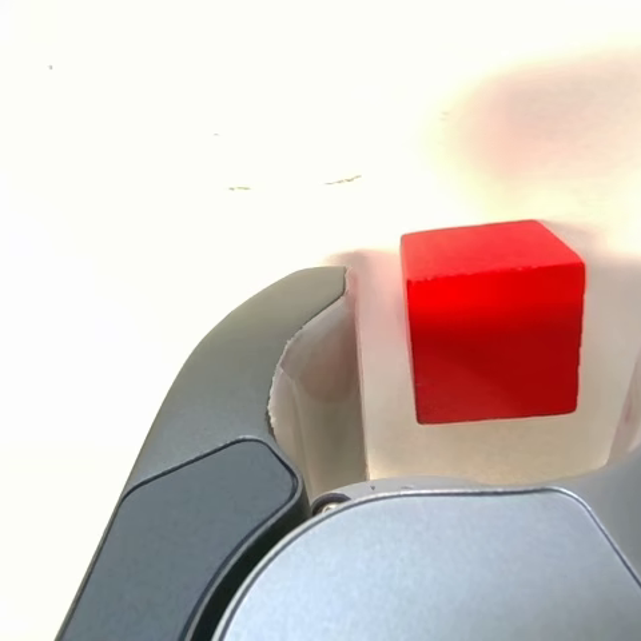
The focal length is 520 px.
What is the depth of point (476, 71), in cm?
13.4
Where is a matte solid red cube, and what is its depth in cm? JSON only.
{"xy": [494, 293], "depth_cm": 11.8}
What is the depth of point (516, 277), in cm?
11.6
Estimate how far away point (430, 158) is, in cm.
14.3
